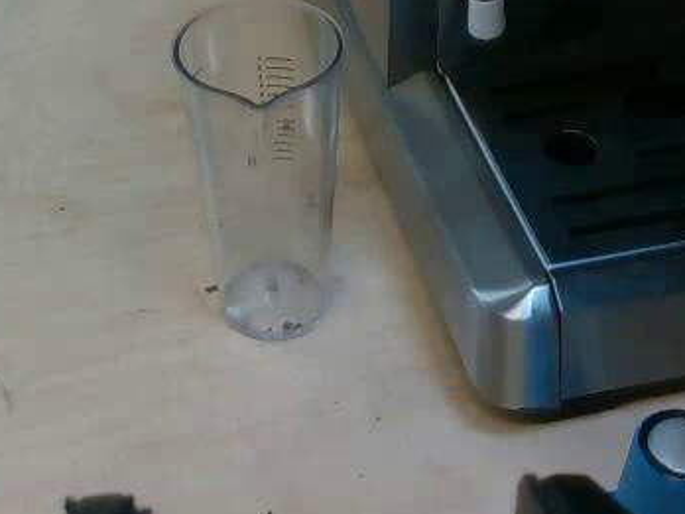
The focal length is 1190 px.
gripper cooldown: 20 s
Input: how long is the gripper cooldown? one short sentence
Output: The gripper cooldown is 20 s.
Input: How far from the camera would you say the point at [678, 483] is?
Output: ~0.307 meters.
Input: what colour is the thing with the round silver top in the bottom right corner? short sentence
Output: It's blue.
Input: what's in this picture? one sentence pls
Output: A clear measuring cup with a pouring lip stands on a light wooden surface next to a silver and black machine that looks like an espresso maker, with part of a blue object at the bottom right.
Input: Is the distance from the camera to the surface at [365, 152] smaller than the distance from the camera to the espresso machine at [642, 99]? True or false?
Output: False.
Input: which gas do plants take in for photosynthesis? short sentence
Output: Plants take in carbon dioxide.
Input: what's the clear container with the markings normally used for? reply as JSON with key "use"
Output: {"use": "measuring and pouring liquids"}
